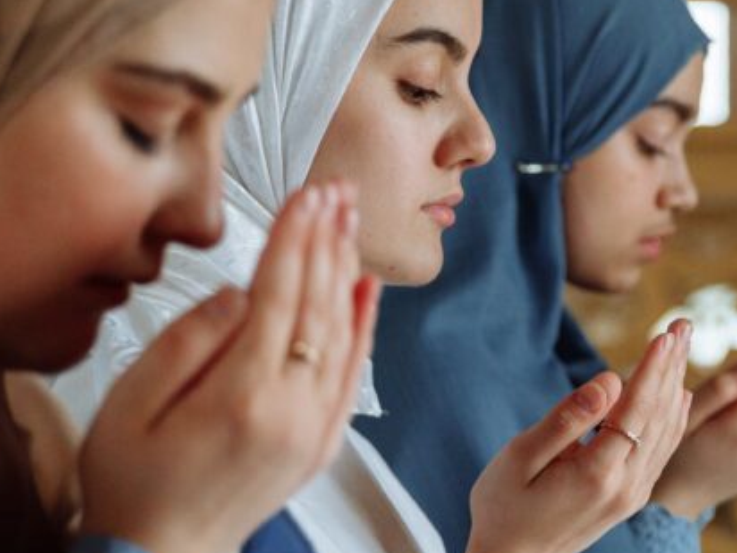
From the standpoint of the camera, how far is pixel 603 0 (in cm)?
207

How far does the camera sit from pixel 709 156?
14.0ft

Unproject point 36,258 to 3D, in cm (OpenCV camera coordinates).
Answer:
(-13, -1, 84)

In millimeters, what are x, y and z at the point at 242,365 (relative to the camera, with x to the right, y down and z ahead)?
(-46, 33, 799)

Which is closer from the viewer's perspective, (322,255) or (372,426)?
(322,255)

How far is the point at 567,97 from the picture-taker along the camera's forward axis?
201cm

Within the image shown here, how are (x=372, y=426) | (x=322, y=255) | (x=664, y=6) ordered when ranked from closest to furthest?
1. (x=322, y=255)
2. (x=372, y=426)
3. (x=664, y=6)

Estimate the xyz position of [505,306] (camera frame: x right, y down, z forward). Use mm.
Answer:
(119, 27, 1914)

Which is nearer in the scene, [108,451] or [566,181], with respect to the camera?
[108,451]

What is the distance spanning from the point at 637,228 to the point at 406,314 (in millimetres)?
311

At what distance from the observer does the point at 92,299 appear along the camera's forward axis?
86cm

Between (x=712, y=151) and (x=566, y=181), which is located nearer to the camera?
(x=566, y=181)

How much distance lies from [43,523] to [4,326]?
0.29ft

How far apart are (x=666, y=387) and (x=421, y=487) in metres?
0.35

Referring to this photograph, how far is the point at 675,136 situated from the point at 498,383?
14.8 inches

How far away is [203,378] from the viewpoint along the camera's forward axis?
0.81 meters

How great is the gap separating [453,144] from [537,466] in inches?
9.6

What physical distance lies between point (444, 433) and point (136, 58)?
3.11ft

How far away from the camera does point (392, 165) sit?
1433 millimetres

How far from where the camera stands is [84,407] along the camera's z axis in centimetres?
125

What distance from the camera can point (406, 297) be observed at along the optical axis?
6.05 feet

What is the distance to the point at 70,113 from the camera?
2.72 feet

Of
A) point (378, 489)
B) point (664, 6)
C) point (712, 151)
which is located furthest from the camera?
point (712, 151)
